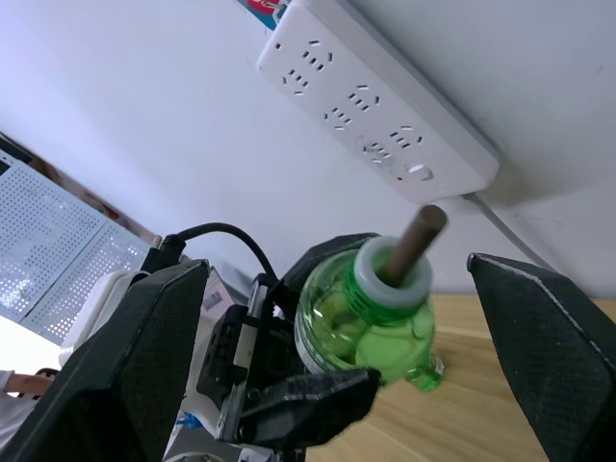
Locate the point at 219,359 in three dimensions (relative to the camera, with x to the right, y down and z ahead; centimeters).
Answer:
(-3.6, 5.3, 15.4)

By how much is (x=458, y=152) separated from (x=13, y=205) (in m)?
1.246

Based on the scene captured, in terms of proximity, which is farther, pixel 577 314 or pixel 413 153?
pixel 413 153

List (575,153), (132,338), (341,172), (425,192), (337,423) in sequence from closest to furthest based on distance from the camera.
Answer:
(132,338) → (337,423) → (575,153) → (425,192) → (341,172)

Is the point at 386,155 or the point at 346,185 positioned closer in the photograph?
the point at 386,155

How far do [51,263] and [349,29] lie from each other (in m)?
1.193

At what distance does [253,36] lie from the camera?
11.78 inches

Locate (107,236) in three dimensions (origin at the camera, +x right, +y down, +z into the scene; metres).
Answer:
(-0.617, 0.019, 1.151)

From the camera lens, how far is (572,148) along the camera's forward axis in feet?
0.769

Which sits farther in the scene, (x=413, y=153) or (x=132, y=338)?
(x=413, y=153)

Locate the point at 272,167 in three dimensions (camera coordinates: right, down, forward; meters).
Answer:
(-0.044, -0.079, 0.477)

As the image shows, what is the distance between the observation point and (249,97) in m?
0.378

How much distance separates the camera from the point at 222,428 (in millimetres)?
145

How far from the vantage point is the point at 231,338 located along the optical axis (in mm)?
162

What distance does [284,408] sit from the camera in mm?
122

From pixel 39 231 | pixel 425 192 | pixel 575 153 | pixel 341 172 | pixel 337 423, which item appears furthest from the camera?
pixel 39 231

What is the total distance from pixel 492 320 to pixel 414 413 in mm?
376

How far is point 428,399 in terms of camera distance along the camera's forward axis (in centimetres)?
40.8

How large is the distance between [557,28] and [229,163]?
0.423 m

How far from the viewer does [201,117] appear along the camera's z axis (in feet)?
1.530

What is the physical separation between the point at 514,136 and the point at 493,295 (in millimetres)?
198

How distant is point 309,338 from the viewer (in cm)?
11.9

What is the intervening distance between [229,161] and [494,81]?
380 millimetres
